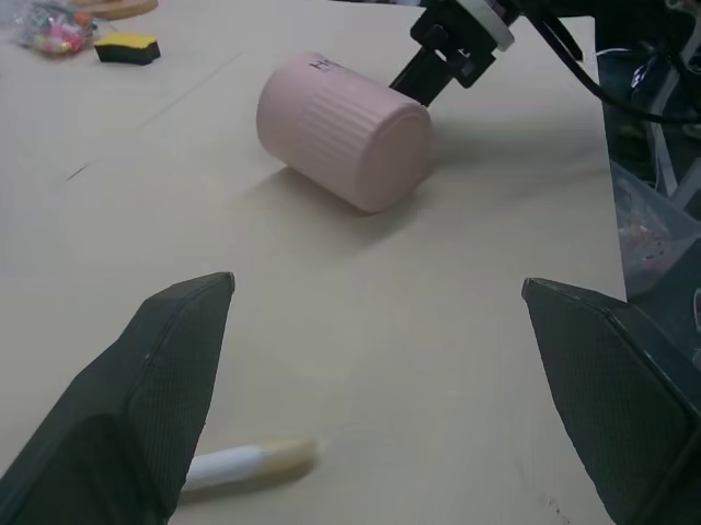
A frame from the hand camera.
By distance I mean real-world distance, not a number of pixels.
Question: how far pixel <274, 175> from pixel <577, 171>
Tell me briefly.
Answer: Roughly 23.5 centimeters.

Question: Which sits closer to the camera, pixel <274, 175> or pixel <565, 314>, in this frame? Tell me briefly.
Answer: Pixel <565, 314> sits closer.

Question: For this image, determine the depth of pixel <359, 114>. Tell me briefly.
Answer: Depth: 25.7 centimeters.

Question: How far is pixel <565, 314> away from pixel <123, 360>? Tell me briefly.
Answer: Best guess: 7.8 centimeters.

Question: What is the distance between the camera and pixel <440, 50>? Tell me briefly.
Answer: About 29.3 centimeters from the camera.

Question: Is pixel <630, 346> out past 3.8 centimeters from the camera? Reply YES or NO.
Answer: YES

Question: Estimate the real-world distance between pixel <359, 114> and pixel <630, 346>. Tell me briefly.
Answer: About 22.0 centimeters, straight-line.

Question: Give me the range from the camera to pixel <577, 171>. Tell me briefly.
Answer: Pixel <577, 171> sits about 33.3 centimeters away.

